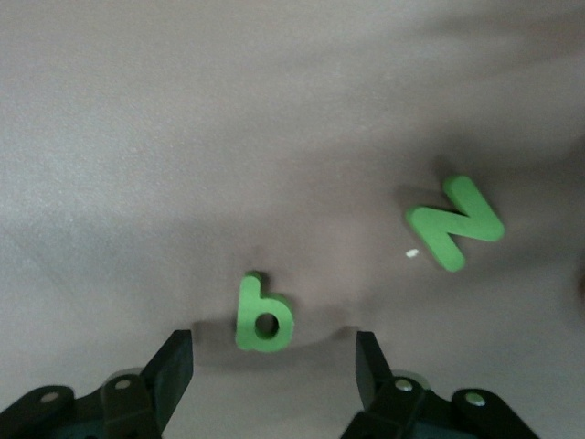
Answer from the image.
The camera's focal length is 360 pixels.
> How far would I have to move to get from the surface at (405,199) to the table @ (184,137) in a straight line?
3.8 in.
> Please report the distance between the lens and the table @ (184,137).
5.7 in.
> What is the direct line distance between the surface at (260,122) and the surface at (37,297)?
4.8 in.
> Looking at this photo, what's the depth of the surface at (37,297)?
6.0 in.
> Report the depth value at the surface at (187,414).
6.3 in.
